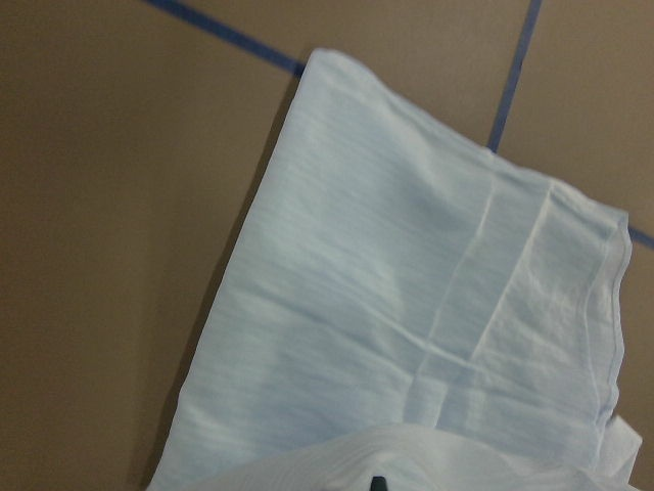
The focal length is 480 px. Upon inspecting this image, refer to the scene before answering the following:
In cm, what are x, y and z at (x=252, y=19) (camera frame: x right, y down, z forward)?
(-4.9, -15.1, 31.5)

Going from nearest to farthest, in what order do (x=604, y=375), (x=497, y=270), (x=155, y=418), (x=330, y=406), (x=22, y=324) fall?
1. (x=22, y=324)
2. (x=155, y=418)
3. (x=330, y=406)
4. (x=497, y=270)
5. (x=604, y=375)

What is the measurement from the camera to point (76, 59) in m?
0.287

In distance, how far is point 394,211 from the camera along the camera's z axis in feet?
1.129

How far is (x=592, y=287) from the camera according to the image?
395 mm

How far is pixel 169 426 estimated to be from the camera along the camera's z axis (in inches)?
12.02

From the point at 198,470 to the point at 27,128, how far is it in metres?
0.237

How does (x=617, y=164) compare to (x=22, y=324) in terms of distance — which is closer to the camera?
(x=22, y=324)

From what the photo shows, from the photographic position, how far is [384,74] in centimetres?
34.0

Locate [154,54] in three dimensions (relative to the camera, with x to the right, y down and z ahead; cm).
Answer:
(-10.9, -12.2, 29.9)

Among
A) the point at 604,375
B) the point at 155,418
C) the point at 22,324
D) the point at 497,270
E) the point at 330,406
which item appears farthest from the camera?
the point at 604,375

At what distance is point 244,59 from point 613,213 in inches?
12.59

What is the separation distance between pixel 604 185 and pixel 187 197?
335mm

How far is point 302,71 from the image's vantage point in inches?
12.81

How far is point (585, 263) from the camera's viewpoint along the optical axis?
39.0 cm

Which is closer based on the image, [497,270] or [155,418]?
[155,418]

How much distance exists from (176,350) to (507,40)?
1.099 ft

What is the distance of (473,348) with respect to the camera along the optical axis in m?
0.365

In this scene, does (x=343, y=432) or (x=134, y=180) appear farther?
(x=343, y=432)

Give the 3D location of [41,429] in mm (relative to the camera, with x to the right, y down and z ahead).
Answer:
(-172, 109, 285)

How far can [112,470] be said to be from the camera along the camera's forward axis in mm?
297

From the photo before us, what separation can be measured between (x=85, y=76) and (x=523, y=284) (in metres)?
0.342

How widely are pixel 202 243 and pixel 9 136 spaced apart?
0.416ft
